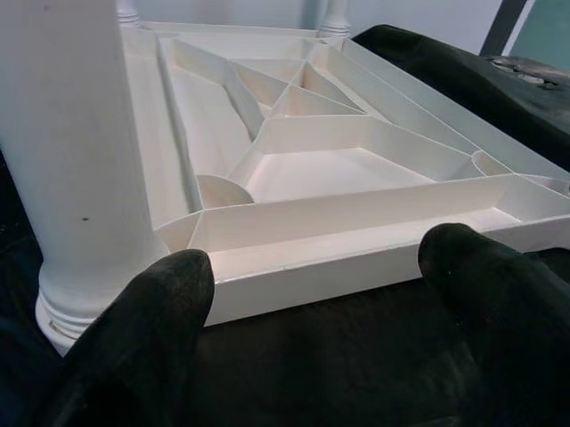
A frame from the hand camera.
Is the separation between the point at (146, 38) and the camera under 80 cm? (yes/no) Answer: Yes
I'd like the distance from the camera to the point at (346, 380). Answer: 16.7 cm
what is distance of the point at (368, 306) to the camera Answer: 19.8 cm
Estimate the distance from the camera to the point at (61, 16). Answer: 8.1 cm
